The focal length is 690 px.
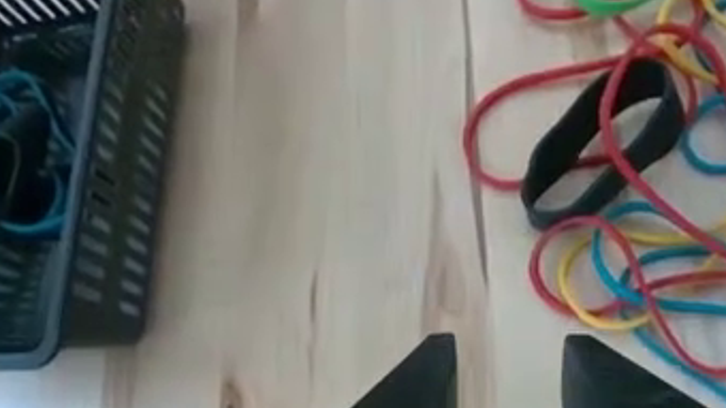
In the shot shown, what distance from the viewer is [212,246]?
23.9cm

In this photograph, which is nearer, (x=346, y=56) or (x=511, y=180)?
(x=511, y=180)

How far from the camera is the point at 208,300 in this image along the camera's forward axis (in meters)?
0.233

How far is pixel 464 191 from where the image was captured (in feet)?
0.703

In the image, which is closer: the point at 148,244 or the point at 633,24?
the point at 633,24

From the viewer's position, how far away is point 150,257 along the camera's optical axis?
23.8 cm

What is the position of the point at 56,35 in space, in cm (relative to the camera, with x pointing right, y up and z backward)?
(-11.8, 6.5, -29.0)

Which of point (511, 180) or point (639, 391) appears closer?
point (639, 391)

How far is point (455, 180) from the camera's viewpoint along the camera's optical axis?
21.6cm

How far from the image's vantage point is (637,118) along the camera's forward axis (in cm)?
20.2

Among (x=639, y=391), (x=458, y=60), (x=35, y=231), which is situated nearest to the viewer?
(x=639, y=391)

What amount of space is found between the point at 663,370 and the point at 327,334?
0.099 m

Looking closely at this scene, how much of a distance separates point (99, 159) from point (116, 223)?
2.0 centimetres

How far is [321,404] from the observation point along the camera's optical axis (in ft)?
0.682

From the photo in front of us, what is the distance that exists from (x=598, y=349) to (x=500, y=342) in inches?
4.01

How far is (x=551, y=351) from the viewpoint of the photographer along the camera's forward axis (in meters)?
0.189

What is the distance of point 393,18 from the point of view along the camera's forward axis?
0.244 m

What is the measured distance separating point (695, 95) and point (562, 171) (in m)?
0.045

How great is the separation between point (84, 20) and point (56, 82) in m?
0.026

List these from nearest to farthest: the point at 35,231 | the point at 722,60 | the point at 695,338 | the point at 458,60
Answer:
the point at 695,338
the point at 722,60
the point at 458,60
the point at 35,231

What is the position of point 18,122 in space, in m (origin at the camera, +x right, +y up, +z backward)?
(-0.119, 0.028, -0.260)

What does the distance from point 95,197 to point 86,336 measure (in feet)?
0.129

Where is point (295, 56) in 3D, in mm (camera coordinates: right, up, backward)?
(-23, 52, -254)
